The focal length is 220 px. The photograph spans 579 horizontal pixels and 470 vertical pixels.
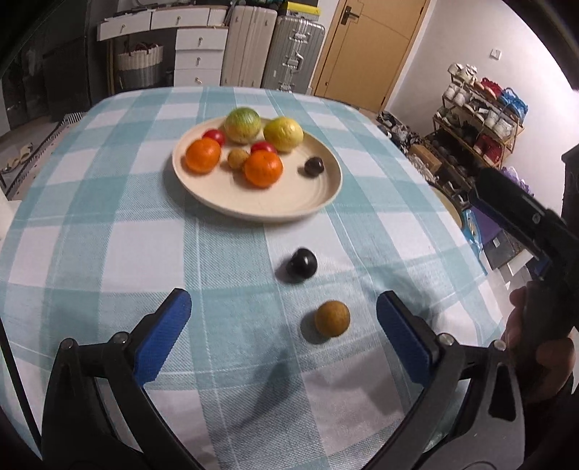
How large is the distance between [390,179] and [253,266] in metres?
0.28

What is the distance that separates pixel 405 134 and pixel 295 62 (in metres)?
1.14

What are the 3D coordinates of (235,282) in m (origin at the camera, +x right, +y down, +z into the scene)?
(-0.039, 0.045, 0.172)

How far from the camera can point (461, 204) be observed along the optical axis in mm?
1236

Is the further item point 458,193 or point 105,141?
point 458,193

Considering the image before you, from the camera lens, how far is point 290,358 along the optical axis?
143mm

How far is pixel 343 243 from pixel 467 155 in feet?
5.68

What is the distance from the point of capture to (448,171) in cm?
131.3

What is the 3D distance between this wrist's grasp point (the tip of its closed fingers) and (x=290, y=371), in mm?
71

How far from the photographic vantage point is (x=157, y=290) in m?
0.15

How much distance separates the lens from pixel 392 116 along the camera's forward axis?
6.562ft

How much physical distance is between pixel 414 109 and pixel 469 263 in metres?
2.28

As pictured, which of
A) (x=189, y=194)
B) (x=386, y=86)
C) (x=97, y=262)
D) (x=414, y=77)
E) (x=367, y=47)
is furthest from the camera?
(x=386, y=86)

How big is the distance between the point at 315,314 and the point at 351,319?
0.03m

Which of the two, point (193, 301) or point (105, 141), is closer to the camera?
point (193, 301)

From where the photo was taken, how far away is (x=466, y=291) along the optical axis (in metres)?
0.22

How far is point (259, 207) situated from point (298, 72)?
1.54 meters

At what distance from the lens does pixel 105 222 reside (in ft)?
0.56

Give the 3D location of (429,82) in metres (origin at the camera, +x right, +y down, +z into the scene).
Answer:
(1.462, -1.442, 1.522)

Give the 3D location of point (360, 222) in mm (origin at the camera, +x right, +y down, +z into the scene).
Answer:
(90, -4, 250)

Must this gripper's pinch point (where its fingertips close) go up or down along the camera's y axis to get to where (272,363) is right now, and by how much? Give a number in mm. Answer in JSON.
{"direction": "down", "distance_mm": 63}

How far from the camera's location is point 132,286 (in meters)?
0.14

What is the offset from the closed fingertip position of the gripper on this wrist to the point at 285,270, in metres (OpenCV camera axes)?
(0.002, 0.003, 0.059)

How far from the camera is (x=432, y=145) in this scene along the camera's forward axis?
1394 mm

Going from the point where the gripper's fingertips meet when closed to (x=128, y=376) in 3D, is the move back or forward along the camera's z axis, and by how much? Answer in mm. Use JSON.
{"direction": "back", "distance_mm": 88}

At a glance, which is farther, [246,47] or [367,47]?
[367,47]

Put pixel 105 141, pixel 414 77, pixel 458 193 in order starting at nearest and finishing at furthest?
pixel 105 141 → pixel 458 193 → pixel 414 77
